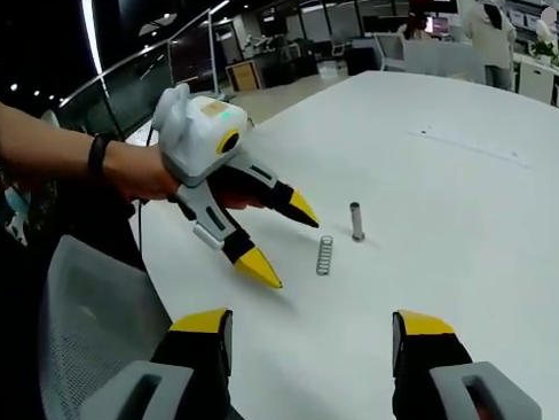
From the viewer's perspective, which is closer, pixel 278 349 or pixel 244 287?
pixel 278 349

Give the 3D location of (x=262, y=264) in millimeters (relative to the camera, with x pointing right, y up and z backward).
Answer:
(-16, -50, -221)

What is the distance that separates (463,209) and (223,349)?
0.347m

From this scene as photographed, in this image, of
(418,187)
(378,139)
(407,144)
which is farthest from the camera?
(378,139)

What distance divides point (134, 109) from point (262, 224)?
610.4 centimetres

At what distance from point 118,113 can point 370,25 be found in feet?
19.727

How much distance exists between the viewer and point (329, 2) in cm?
399.4

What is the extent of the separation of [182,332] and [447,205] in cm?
35.1

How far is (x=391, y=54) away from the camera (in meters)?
1.921

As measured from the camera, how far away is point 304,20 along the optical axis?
4.380 metres

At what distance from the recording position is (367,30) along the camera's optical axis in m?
3.862

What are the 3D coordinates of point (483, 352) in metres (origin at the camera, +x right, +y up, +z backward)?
(0.192, -0.141, -0.139)

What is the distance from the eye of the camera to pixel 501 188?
10.59 inches

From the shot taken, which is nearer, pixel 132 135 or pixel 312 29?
pixel 132 135

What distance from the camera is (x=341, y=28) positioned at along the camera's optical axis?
4278 mm

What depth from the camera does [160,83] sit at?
15.822 ft

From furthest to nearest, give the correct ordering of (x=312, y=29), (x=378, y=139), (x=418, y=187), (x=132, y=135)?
(x=312, y=29)
(x=132, y=135)
(x=378, y=139)
(x=418, y=187)

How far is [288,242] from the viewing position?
0.337 metres

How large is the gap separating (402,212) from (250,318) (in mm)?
246

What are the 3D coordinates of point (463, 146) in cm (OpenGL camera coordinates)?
(36.7, 13.2, -37.5)

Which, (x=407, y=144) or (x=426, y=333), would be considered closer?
(x=426, y=333)

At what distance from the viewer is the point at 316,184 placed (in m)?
0.418

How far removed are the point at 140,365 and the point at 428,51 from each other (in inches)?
55.73
